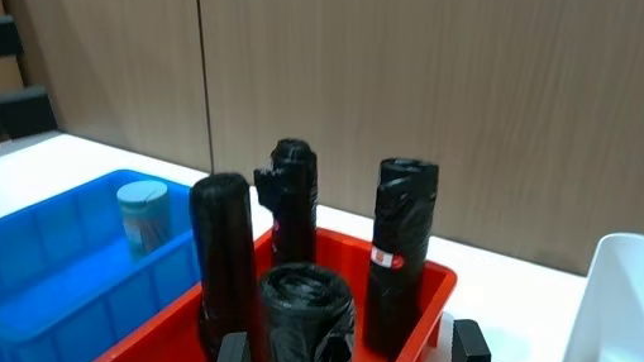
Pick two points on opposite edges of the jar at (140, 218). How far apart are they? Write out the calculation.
True size ~ 4.6 cm
Edges: (122, 223), (169, 212)
Size in the image = sqrt((169 - 122)**2 + (223 - 212)**2) = 48 px
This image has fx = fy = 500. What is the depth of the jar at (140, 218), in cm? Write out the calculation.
Distance from the camera = focal length * true size / size in the image = 500 * 4.6 / 48 = 47.9 cm
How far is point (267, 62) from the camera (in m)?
0.62
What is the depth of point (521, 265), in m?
0.56
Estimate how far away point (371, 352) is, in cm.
42.2
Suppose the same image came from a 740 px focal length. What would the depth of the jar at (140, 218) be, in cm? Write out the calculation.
Distance from the camera = focal length * true size / size in the image = 740 * 4.6 / 48 = 70.9 cm
